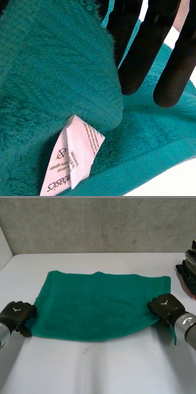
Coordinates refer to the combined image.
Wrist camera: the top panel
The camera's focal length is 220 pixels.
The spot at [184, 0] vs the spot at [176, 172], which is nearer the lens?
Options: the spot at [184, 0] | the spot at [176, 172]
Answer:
the spot at [176, 172]
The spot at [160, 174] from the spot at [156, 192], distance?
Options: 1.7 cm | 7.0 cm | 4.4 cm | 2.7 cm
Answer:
1.7 cm
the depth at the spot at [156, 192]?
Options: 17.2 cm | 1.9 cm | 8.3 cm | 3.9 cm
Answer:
17.2 cm
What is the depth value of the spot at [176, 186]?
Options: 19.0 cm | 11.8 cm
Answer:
19.0 cm
